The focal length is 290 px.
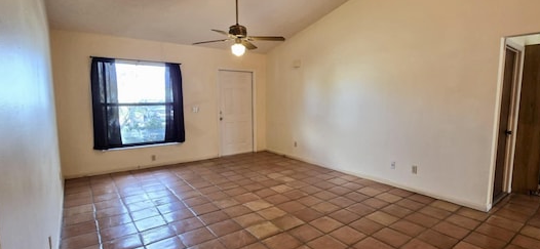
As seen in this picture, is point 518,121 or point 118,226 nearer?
point 118,226

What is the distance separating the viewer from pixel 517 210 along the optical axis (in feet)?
10.7

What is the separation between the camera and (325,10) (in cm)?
488

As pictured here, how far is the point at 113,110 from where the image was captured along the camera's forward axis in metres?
5.16

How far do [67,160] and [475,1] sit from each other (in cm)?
626

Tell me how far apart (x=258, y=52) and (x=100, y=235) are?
4.82 m

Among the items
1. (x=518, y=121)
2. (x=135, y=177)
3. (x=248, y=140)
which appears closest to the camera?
(x=518, y=121)

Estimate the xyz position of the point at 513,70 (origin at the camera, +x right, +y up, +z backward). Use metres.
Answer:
(3.37, 0.75, -3.70)

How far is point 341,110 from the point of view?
493 cm

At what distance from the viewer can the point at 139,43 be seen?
5.27m

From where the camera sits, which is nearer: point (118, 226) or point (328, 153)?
point (118, 226)

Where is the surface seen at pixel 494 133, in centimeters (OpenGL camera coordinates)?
(262, -11, -313)

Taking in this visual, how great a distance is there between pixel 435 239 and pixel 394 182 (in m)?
1.54

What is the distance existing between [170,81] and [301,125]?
2683 mm

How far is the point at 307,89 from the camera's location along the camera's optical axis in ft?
18.5

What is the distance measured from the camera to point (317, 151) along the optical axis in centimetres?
554

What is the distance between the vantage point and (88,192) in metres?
4.25

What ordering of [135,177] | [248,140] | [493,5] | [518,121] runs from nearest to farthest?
[493,5] → [518,121] → [135,177] → [248,140]

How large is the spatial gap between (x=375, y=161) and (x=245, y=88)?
3.49 metres

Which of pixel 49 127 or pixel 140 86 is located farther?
pixel 140 86

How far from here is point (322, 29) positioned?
16.9 feet

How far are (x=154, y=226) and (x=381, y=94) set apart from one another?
3.49m

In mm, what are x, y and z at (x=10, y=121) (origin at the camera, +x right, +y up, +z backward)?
(-1135, 14, -1352)
